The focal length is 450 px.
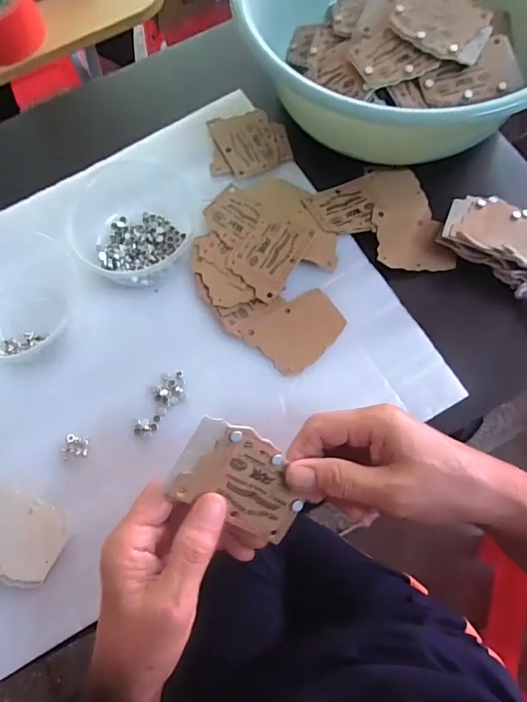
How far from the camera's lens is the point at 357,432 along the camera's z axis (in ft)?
0.862

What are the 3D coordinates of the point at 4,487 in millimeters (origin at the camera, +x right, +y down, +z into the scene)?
(-201, 107, 334)

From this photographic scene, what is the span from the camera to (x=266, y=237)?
40.7 cm

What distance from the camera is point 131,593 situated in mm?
228

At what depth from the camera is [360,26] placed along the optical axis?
0.458 metres

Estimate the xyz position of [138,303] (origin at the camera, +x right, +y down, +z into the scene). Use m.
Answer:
(-0.109, -0.039, 0.394)

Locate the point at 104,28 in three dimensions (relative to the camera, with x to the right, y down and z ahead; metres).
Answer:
(-0.202, -0.403, 0.610)

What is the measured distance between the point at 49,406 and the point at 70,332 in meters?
0.065

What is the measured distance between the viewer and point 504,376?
1.308 ft

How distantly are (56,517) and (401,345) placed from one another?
30.6cm

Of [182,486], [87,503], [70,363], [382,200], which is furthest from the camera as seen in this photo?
[382,200]

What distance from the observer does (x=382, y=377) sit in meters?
0.364

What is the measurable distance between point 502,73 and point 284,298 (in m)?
0.279

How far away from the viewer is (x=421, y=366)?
36.7 centimetres

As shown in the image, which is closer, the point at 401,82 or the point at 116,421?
the point at 116,421

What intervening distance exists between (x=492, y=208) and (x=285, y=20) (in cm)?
32.1

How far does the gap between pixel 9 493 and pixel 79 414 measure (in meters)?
0.078

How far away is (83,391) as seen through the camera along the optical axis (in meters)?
0.373

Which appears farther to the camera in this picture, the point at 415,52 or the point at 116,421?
the point at 415,52

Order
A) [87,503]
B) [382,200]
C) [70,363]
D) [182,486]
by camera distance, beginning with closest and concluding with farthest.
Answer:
[182,486], [87,503], [70,363], [382,200]

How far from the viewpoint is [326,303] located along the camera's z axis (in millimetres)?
389

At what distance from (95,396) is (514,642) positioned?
82.8 centimetres

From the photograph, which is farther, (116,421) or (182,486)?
(116,421)
